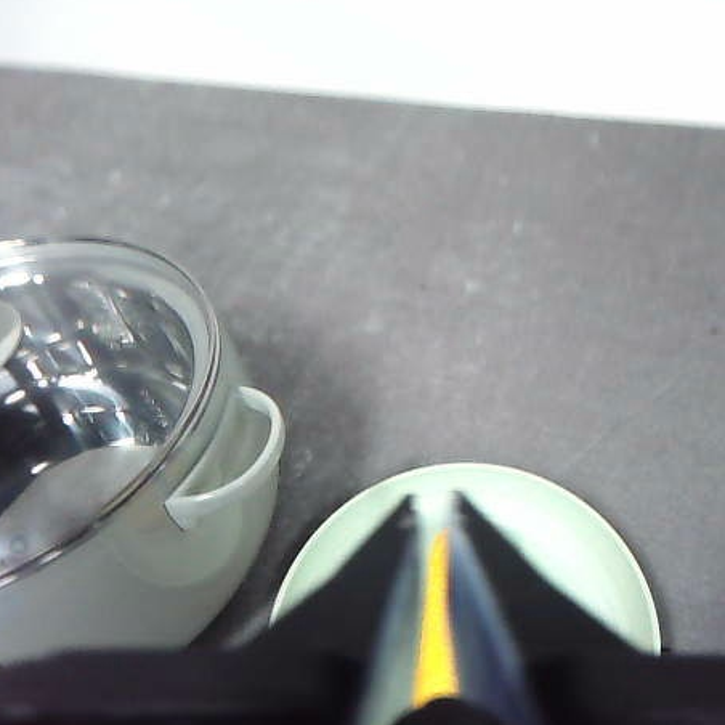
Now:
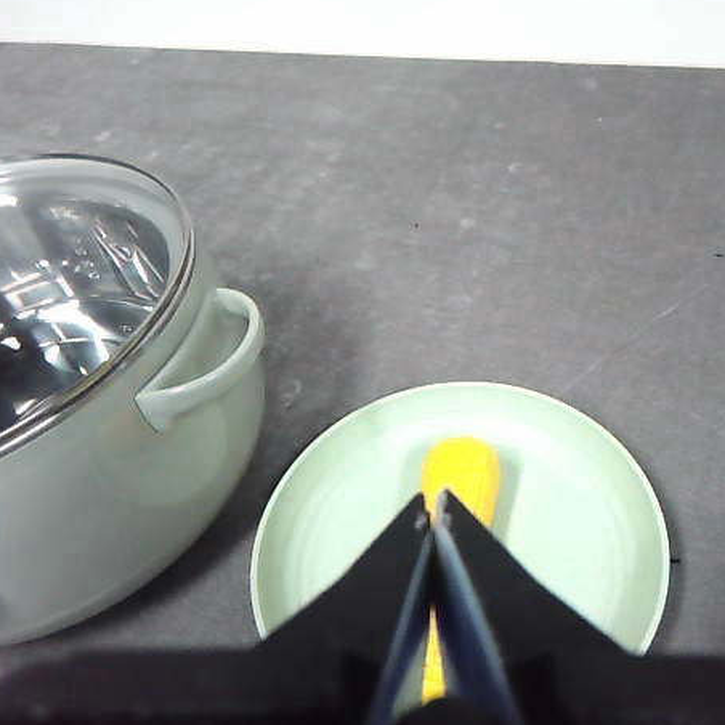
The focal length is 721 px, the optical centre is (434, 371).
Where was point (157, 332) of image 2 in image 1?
[188, 437]
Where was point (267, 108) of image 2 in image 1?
[276, 152]
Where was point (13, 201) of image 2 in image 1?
[39, 279]
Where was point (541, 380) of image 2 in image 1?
[542, 457]
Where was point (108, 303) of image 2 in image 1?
[129, 373]
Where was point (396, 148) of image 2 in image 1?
[404, 202]
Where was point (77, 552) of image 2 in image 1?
[108, 644]
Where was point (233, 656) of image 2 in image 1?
on the gripper
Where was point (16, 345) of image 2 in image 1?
[38, 413]
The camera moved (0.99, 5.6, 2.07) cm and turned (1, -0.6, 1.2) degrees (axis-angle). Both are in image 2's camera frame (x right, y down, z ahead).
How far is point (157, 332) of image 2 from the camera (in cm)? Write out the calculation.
Match in image 1: (188, 437)
Lens distortion: small
Without the rotation = (188, 437) rotated by (-1, 0.6, -1.2) degrees = (198, 455)
Shift in y = 455 - 332 = 123 px
Pixels from centre = 455 - 371 = 84 px
Depth = (focal length * move down - pixels from centre * move ahead) / shift = (721 * 5.6 - 84 * 2.07) / 123 = (4037.6 - 173.88) / 123 = 3863.72 / 123 = 31.4 cm
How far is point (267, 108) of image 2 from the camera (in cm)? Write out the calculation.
Match in image 1: (276, 152)
Lens distortion: small
Without the rotation = (276, 152) rotated by (-1, 0.6, -1.2) degrees = (280, 169)
Shift in y = 169 - 108 = 61 px
Pixels from centre = 169 - 371 = -202 px
Depth = (focal length * move down - pixels from centre * move ahead) / shift = (721 * 5.6 - (-202) * 2.07) / 61 = (4037.6 - (-418.14)) / 61 = 4455.74 / 61 = 73.0 cm
